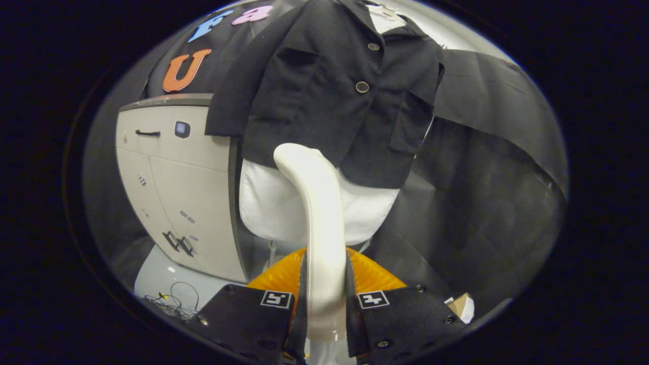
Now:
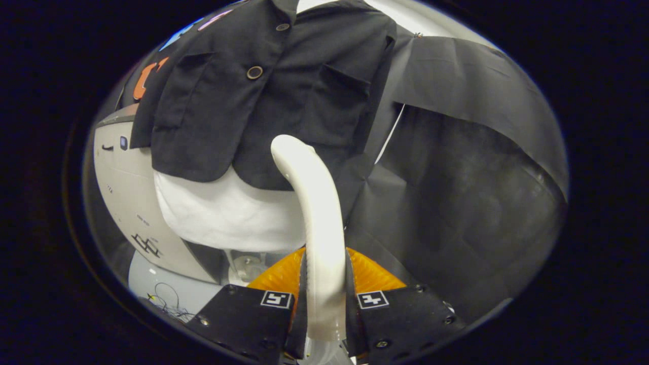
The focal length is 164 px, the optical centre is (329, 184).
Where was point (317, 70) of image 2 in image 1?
[403, 93]
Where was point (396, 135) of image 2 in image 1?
[427, 144]
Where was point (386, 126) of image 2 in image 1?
hidden
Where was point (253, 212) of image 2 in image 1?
[341, 206]
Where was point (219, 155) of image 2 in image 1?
[332, 154]
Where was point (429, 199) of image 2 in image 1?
[456, 202]
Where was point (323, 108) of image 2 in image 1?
[405, 125]
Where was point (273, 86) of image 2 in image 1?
[375, 102]
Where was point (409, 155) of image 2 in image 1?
[439, 163]
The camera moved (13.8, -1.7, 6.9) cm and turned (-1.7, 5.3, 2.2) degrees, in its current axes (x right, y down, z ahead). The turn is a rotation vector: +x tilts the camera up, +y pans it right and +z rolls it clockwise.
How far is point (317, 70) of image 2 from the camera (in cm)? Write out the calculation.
Match in image 1: (403, 93)
Lens distortion: too large to triangulate
Depth by eye ≈ 19.5 cm
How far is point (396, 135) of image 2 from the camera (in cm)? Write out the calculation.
Match in image 1: (427, 144)
Lens distortion: too large to triangulate
Depth by eye ≈ 81.0 cm
